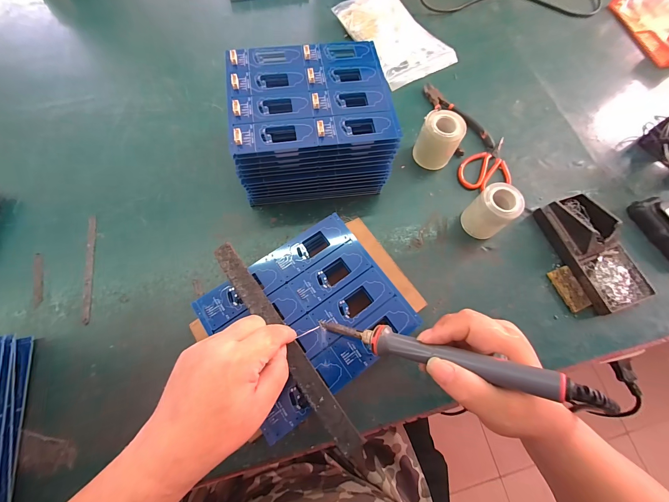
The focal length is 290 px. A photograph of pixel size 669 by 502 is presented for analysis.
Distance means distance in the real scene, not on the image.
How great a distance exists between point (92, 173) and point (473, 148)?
582 millimetres

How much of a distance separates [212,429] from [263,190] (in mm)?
273

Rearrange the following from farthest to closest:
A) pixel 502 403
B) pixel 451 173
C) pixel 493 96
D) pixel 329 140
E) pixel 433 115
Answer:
pixel 493 96
pixel 451 173
pixel 433 115
pixel 329 140
pixel 502 403

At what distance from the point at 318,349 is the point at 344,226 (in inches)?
5.65

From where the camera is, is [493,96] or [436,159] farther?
[493,96]

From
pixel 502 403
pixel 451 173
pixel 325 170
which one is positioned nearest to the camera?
pixel 502 403

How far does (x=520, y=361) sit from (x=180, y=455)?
24.4 cm

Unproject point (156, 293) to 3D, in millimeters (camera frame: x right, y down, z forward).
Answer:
(-228, 55, 366)

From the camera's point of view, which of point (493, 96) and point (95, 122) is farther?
point (493, 96)

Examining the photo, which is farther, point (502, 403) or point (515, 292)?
point (515, 292)

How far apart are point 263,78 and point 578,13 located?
2.374ft

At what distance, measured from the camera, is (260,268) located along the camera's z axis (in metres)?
0.324

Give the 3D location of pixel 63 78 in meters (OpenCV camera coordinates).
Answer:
(-0.454, -0.287, 0.480)

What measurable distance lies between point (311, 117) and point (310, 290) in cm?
19.6

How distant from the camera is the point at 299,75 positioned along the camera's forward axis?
13.83 inches

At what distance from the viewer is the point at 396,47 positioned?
515 millimetres

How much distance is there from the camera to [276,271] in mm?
324

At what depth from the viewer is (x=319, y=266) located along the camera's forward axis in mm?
329

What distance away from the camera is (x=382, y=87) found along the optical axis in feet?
1.146

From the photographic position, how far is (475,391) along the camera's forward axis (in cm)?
19.9

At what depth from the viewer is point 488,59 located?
54.8 cm

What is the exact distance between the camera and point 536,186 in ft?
1.460

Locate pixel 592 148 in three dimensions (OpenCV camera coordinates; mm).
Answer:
(428, -170, 476)
